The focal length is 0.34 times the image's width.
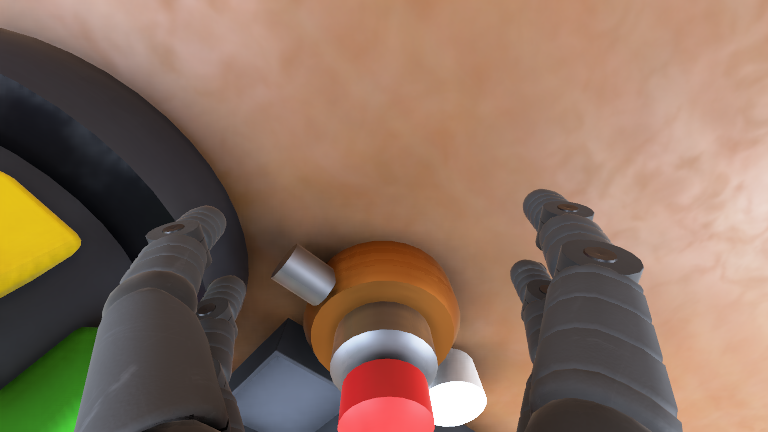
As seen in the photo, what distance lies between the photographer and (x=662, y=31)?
17.0 cm

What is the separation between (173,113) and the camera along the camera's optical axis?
17.9 centimetres

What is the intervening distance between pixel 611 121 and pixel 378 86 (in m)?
0.157

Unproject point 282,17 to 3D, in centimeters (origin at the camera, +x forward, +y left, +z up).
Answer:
(16.1, 5.7, 11.2)

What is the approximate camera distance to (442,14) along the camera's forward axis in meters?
0.163

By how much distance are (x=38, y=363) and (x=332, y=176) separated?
0.515ft

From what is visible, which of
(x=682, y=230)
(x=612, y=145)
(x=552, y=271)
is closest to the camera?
(x=552, y=271)

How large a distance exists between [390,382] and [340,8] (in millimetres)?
206

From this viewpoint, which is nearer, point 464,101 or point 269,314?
point 464,101

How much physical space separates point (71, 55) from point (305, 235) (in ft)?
0.549

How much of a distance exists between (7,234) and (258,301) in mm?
161

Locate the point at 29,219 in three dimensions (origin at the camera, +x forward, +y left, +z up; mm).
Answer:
(100, 124, -1)

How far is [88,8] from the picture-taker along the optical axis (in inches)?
6.14

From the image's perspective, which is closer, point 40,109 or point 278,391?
point 40,109

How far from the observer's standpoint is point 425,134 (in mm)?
189

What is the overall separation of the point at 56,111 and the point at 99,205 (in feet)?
0.157

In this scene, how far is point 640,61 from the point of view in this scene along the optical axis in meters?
0.176

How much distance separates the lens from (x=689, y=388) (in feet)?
0.999

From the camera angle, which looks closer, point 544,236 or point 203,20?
point 544,236

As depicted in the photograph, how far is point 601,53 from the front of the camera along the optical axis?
6.82 inches

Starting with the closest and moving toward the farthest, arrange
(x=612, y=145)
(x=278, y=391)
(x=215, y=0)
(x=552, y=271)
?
1. (x=552, y=271)
2. (x=215, y=0)
3. (x=612, y=145)
4. (x=278, y=391)

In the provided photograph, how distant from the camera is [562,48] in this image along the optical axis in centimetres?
17.2

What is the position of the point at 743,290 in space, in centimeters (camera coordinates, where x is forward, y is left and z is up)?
(25.2, -31.9, -6.6)
